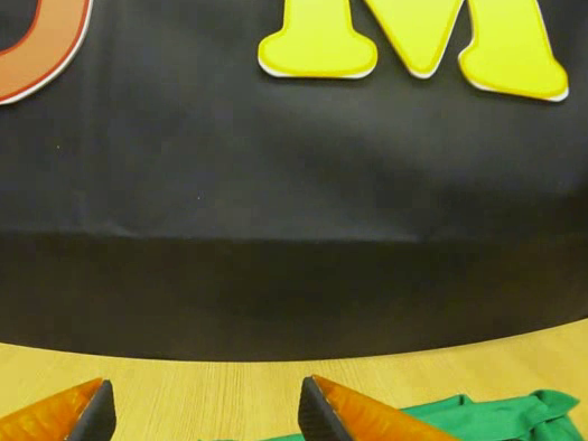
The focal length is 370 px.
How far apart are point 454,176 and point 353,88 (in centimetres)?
14.9

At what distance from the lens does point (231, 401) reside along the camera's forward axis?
1.061 ft

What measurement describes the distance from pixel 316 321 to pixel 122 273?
0.725 ft

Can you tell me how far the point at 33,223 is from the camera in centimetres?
29.0

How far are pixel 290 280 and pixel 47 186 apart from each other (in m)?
0.269

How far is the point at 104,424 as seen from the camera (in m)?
0.107

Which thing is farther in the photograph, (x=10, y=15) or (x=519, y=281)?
(x=519, y=281)

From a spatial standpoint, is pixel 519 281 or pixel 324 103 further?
pixel 519 281

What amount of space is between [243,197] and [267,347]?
204 mm

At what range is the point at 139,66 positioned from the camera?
0.280 meters

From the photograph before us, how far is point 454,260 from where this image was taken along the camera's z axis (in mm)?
401

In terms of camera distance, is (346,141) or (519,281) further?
(519,281)

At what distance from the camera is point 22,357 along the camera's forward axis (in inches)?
12.48

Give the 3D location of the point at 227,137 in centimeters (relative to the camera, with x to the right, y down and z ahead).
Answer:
(-5.6, -8.5, 30.7)

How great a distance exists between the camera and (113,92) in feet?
0.921

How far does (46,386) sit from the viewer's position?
28.4cm

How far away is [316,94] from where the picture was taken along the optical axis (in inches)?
12.26

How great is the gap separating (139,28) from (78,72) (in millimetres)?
76

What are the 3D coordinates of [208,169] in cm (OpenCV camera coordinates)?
(-7.5, -5.2, 31.1)

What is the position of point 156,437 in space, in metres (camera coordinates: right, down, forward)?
(-0.117, 0.233, 0.261)

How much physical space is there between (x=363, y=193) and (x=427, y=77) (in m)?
0.155
